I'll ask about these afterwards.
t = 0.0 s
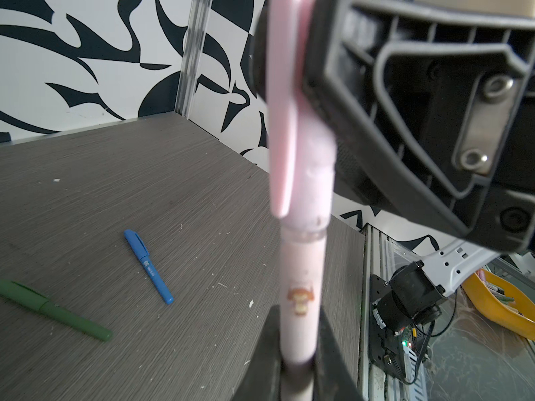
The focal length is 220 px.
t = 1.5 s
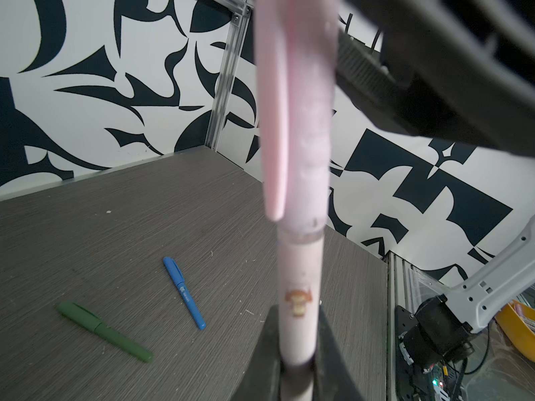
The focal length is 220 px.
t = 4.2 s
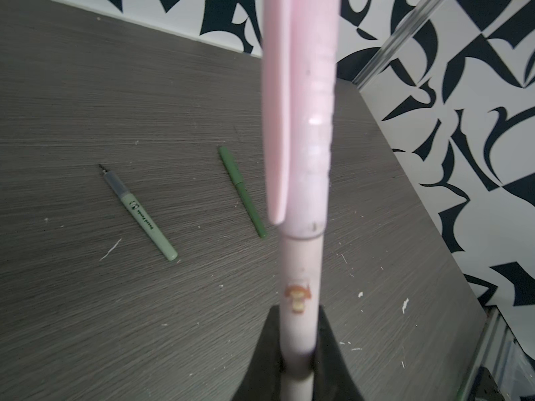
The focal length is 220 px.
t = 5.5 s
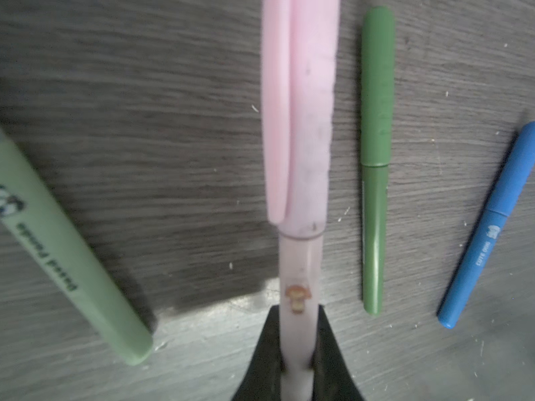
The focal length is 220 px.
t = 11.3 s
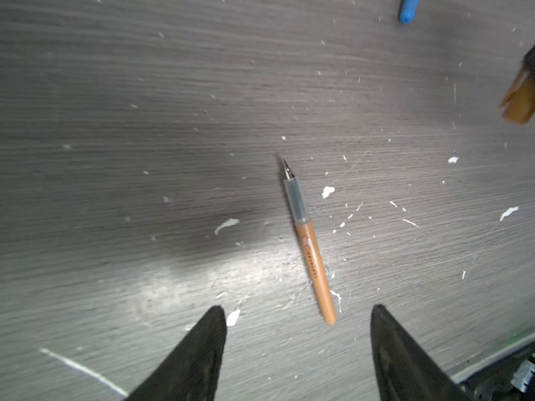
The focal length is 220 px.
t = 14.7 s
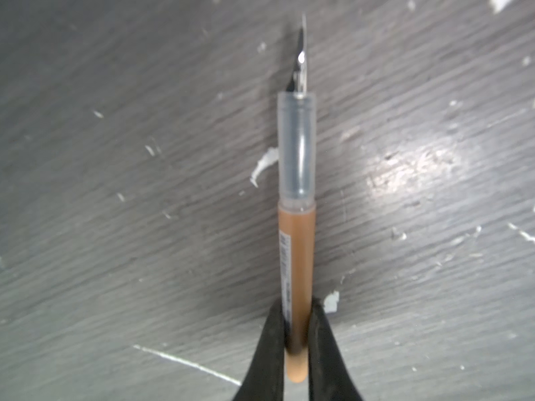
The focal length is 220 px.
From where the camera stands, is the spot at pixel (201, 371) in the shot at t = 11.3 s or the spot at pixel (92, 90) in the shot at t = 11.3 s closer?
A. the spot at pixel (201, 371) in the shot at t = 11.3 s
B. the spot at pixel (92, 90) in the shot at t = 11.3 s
A
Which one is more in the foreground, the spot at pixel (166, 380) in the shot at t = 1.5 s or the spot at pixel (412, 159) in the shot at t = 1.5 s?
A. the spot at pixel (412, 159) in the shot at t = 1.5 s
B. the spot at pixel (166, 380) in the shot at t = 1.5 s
B
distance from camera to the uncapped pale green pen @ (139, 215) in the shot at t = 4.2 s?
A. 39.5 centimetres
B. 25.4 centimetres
B
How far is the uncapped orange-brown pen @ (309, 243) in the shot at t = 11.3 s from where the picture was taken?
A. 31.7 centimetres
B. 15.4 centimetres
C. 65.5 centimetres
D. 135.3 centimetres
B
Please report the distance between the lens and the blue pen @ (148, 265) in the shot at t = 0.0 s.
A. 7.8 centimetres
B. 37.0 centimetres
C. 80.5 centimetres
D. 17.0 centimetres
B
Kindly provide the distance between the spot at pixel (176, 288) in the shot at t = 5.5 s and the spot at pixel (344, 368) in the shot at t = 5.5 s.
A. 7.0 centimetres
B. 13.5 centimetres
A
